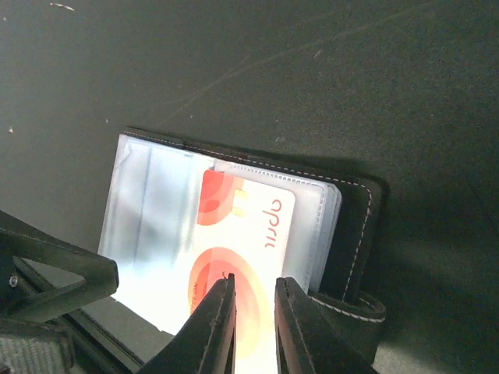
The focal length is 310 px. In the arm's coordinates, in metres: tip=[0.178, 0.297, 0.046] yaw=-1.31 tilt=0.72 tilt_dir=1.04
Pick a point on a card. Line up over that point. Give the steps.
Card: at (242, 230)
Going straight down, the gripper lands at: (287, 277)
Gap right in the image ≈ -0.022 m
Gap up in the image ≈ 0.016 m
Image right, in the arm's axes = (cos(yaw), sin(yaw)) = (cos(-1.31), sin(-1.31)) = (0.258, -0.966)
Image up, in the arm's axes = (-sin(yaw), cos(yaw)) = (0.966, 0.258)
Move = gap right × image right + gap up × image up = -0.022 × (0.258, -0.966) + 0.016 × (0.966, 0.258) = (0.010, 0.025) m
Goal = tip + move = (0.178, 0.297) + (0.010, 0.025) = (0.188, 0.322) m
Distance to move = √(0.010² + 0.025²) = 0.027 m
Lined up before moving (within 0.02 m)? 0.027 ≥ 0.02, so no
